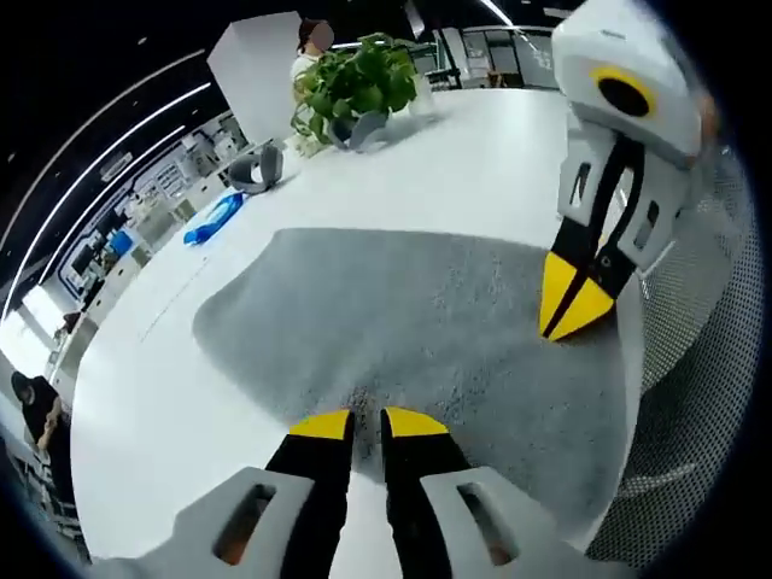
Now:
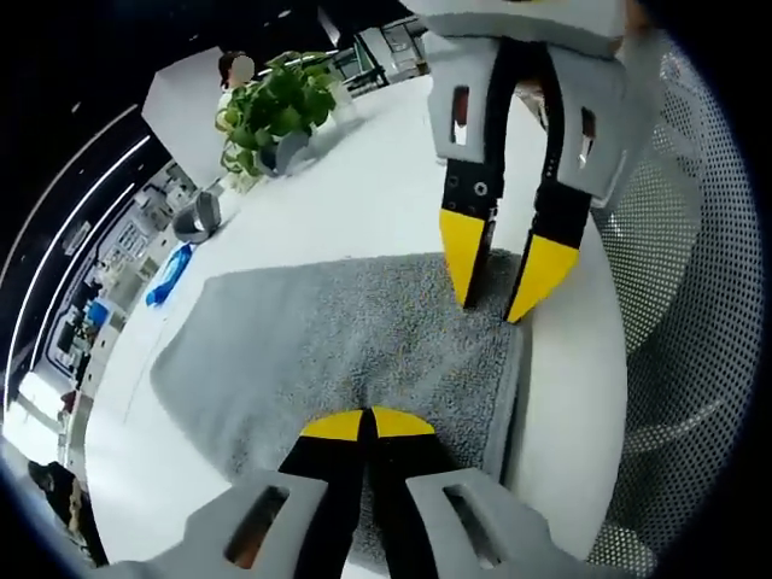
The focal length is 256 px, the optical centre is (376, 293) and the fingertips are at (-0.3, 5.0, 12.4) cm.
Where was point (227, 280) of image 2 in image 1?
[306, 233]
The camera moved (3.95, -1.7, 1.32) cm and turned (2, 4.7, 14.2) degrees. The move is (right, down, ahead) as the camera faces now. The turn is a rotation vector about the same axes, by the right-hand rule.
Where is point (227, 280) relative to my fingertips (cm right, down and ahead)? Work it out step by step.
In image 1: (306, 233)
Lens distortion: too large to triangulate
Estimated depth ≈ 27.9 cm
Right of the camera ≈ -18.5 cm
Down from the camera ≈ -1.6 cm
From the fingertips = (right, down, depth) − fingertips = (-18.5, -1.6, 27.9) − (-0.3, 5.0, 12.4) = (-18.2, -6.6, 15.5) cm
Between the fingers? no
